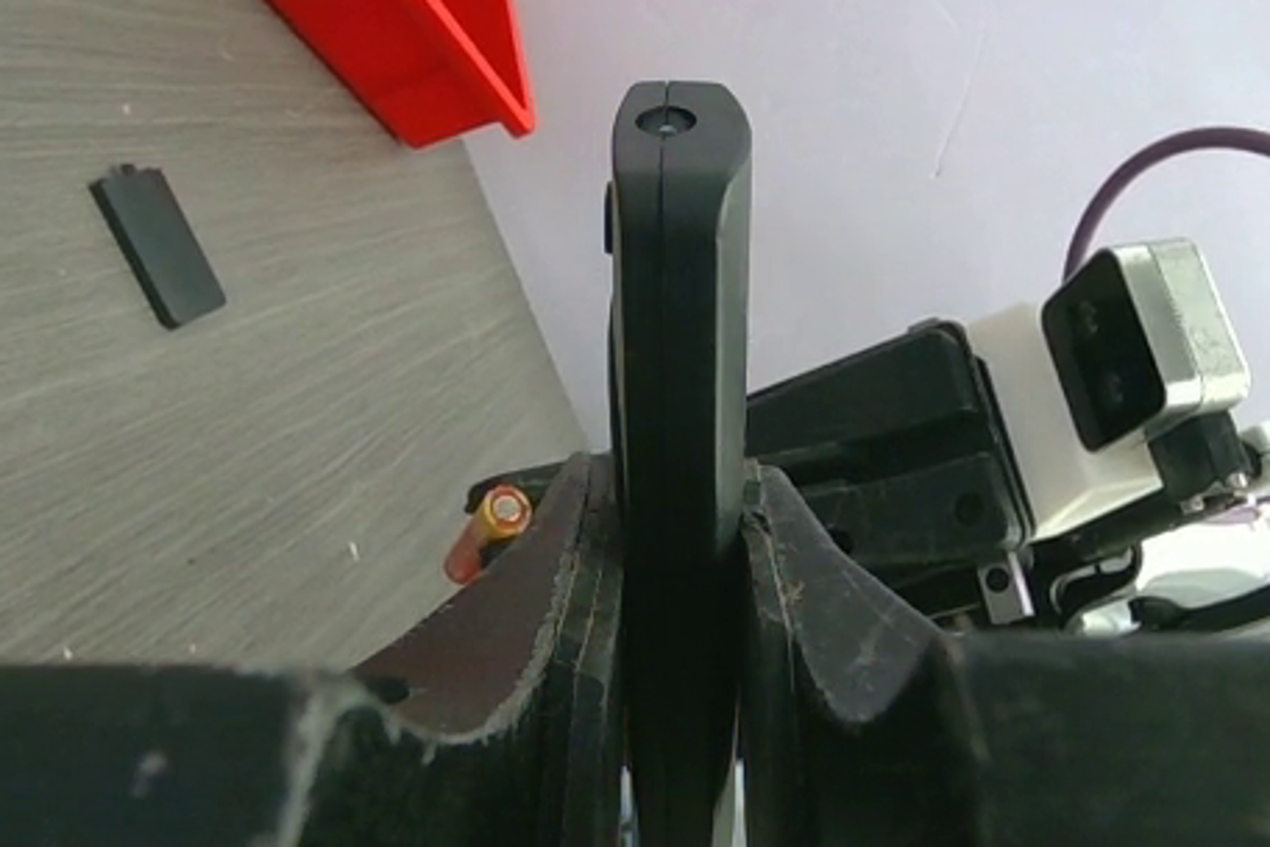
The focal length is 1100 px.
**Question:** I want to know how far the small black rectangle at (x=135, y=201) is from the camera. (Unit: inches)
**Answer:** 15.2 in from the camera.

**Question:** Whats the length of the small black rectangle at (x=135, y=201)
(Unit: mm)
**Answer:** close to 58 mm

